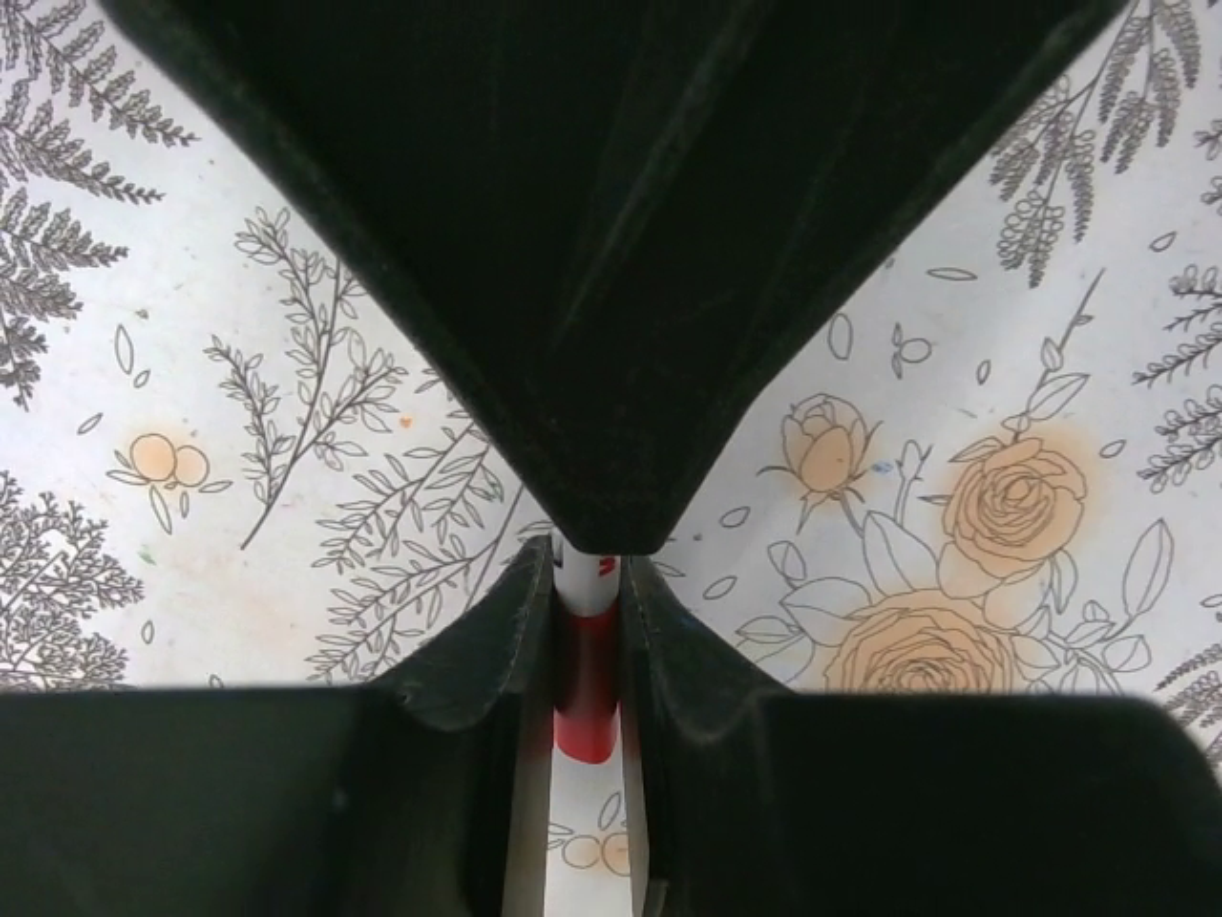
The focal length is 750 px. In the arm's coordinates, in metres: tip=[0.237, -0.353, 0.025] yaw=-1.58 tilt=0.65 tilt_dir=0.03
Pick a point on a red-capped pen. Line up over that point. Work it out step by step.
Red-capped pen: at (587, 577)
Where the gripper would land: (589, 555)
Offset right in the image ≈ 0.001 m
Offset up in the image ≈ 0.010 m, after correcting for the viewing angle (in raw pixels, the point is below the landing spot)
Image right, in the arm's axes = (cos(yaw), sin(yaw)) = (cos(-1.58), sin(-1.58)) = (-0.009, -1.000)
Image up, in the arm's axes = (-sin(yaw), cos(yaw)) = (1.000, -0.009)
Move = offset right × image right + offset up × image up = 0.001 × (-0.009, -1.000) + 0.010 × (1.000, -0.009) = (0.010, -0.001) m
New position = tip + move = (0.237, -0.353) + (0.010, -0.001) = (0.247, -0.354) m
Length of the move = √(0.010² + (-0.001)²) = 0.010 m
Already lined up (within 0.02 m)? 0.010 < 0.02, so yes
